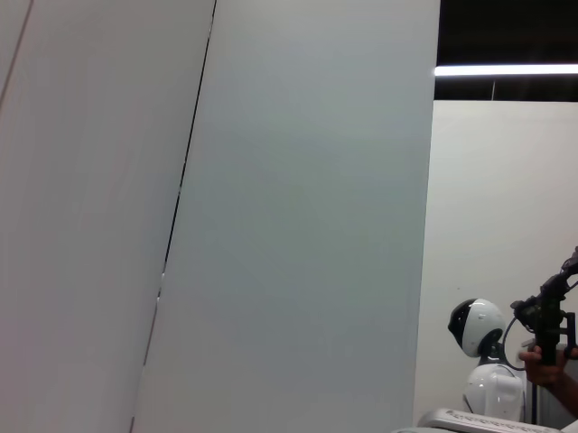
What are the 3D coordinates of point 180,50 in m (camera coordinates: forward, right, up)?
(0.869, -0.161, 0.265)

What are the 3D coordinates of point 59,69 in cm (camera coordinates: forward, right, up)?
(59.6, -24.0, 16.0)

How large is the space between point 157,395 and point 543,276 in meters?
2.31

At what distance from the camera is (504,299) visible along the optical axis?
263.8cm

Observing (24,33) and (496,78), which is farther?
(496,78)

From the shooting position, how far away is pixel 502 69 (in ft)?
12.36

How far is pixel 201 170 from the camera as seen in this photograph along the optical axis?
90.5 cm

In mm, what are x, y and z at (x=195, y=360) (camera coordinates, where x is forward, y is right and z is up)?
(820, -130, -211)

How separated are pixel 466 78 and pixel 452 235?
169.4cm

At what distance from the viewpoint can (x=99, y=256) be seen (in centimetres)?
69.8

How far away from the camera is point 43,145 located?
581 mm

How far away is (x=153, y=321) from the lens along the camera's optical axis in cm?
84.7

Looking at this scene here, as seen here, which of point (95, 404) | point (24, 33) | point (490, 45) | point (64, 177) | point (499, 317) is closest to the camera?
point (24, 33)

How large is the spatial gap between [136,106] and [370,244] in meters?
0.39

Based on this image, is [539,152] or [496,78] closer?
[539,152]

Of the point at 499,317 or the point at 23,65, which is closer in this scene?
the point at 23,65

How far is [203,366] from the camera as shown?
81.6 centimetres

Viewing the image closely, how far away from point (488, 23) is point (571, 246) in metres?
1.66

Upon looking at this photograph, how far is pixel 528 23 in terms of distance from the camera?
3.51 m

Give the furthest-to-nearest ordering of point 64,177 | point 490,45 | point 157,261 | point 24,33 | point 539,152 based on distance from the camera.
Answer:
point 490,45 → point 539,152 → point 157,261 → point 64,177 → point 24,33

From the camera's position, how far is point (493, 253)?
270.3 cm

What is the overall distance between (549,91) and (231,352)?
3.85 meters

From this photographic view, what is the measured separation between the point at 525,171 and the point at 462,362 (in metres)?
1.01
